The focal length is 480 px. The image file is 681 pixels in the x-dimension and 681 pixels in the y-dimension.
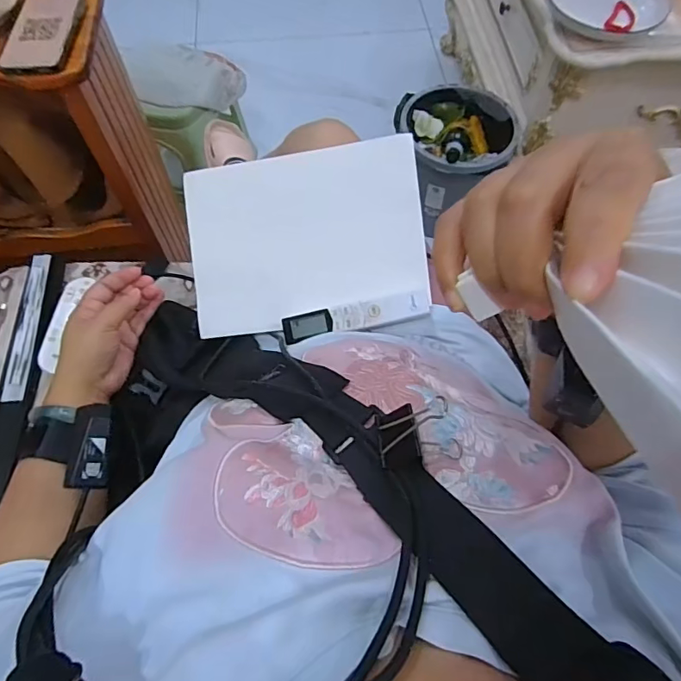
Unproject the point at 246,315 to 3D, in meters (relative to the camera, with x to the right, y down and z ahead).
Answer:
(-0.107, -0.030, 0.547)

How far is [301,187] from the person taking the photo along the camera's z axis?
0.519 metres

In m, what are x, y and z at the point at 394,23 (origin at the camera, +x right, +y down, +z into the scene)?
(0.211, -1.237, 1.828)

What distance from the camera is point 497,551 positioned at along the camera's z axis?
24.3 cm

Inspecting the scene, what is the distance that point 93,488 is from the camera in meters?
0.410

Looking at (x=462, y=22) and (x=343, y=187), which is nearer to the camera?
(x=343, y=187)

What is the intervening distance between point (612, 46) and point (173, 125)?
917 mm

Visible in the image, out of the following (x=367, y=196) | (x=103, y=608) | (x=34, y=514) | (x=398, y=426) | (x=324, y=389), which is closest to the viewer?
(x=103, y=608)

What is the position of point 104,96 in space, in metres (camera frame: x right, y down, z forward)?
(-0.333, -0.346, 0.664)

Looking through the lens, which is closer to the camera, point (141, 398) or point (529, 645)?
point (529, 645)

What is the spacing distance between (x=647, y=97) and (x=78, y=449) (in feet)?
4.002

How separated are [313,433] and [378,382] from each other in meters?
0.067

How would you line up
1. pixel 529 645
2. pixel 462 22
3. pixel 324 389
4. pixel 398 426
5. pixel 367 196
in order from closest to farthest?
pixel 529 645
pixel 398 426
pixel 324 389
pixel 367 196
pixel 462 22

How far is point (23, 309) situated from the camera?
23.61 inches

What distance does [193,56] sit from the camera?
113.9cm

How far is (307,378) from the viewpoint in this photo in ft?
1.253

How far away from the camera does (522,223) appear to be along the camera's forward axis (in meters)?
0.175

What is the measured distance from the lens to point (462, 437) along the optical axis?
1.039 feet

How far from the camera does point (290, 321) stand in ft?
1.628

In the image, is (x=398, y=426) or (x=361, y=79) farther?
(x=361, y=79)

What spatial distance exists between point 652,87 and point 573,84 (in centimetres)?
20.9

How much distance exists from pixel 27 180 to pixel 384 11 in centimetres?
169.8

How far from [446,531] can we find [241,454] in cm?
12.7
